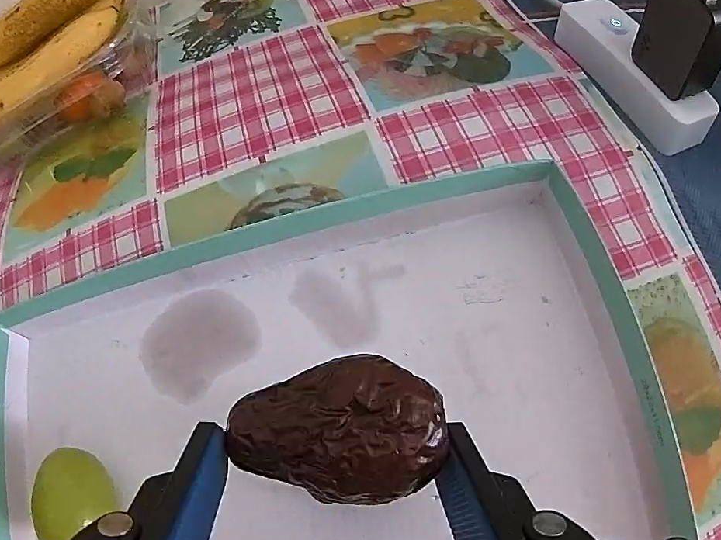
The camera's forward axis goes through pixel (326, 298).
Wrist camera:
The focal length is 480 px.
Using a camera-centered coordinate system with x right, y down, z forward, where is the dark wrinkled avocado, in centimetres? -> (0.6, 2.4, 9.7)
Can you work out the 3D position of the white power strip relative to the camera? Please use x right, y down, z forward and give the numbers in centimetres. -> (16.2, -16.6, 21.4)
